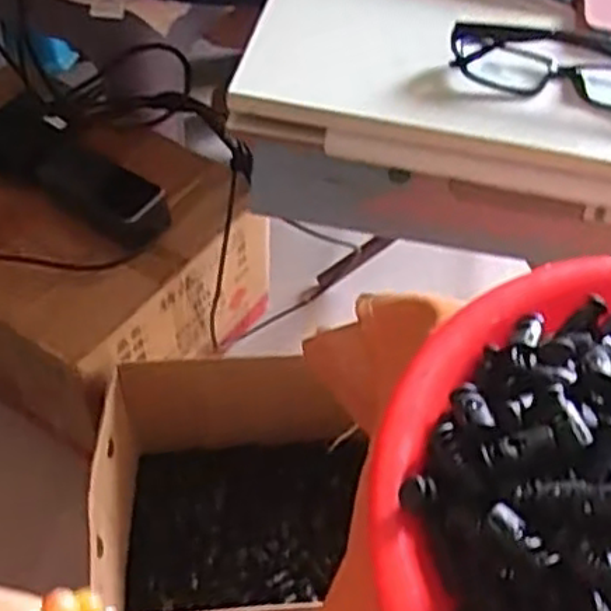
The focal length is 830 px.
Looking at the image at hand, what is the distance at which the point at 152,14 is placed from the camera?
87.2 centimetres

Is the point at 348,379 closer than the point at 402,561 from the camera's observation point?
No

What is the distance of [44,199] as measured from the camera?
2.736ft

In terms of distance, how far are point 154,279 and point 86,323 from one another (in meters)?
0.075

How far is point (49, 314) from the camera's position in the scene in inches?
29.55

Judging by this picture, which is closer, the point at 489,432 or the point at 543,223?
the point at 489,432

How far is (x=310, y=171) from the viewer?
1.837 feet

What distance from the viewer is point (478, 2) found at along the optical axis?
0.521 metres

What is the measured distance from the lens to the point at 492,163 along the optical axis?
449 mm

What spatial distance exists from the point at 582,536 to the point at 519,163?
232mm

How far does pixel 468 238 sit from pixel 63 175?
432 mm

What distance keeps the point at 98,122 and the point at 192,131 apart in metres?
0.337

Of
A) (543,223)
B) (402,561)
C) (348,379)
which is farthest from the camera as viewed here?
(543,223)

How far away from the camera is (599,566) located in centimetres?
26.3

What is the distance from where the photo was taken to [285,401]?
82.0 cm

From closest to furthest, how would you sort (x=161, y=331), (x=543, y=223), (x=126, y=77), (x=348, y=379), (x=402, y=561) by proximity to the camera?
(x=402, y=561) < (x=348, y=379) < (x=543, y=223) < (x=161, y=331) < (x=126, y=77)

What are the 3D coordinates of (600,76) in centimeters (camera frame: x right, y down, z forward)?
(17.2, -13.4, 47.3)

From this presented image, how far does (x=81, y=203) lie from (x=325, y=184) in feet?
1.131

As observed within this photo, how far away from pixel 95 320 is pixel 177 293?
84 mm

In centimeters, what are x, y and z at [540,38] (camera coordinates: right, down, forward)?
(13.5, -15.3, 46.6)

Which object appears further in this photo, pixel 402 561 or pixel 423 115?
pixel 423 115

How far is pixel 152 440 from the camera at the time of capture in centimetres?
87.8

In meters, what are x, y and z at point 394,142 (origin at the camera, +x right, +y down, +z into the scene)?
(0.049, -0.090, 0.454)
